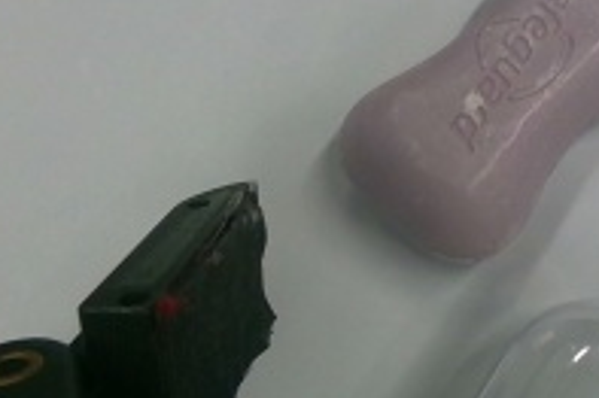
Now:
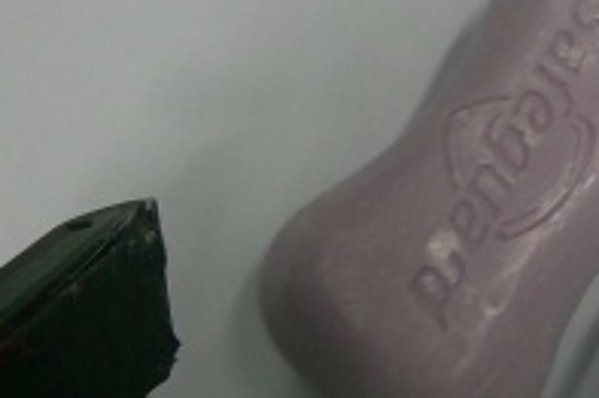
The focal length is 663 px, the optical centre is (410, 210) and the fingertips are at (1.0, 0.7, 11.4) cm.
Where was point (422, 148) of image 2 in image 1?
[462, 46]
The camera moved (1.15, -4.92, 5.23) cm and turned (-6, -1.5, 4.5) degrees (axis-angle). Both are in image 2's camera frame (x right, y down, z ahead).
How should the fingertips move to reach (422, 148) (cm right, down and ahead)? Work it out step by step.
Match in image 1: (462, 46)
Lens distortion: small
With the camera's turn undone = (462, 46) rotated by (6, 1.5, -4.5) degrees = (465, -35)
Parallax in y = -35 - 148 = -183 px
Pixels from centre = -35 - 210 = -245 px
Depth = (focal length * move down - pixels from centre * move ahead) / parallax = (663 * (-4.92) - (-245) * 5.23) / (-183) = (-3261.96 - (-1281.35)) / (-183) = -1980.61 / (-183) = 10.8 cm
Right of the camera = (x - centre x) * depth / focal length = (422 - 410) * 10.8 / 663 = 0.2 cm
Down from the camera = (y - centre y) * depth / focal length = (148 - 210) * 10.8 / 663 = -1.0 cm
From the fingertips = (right, down, depth) - fingertips = (0.2, -1.0, 10.8) - (1.0, 0.7, 11.4) = (-0.8, -1.7, -0.6) cm
Between the fingers? no
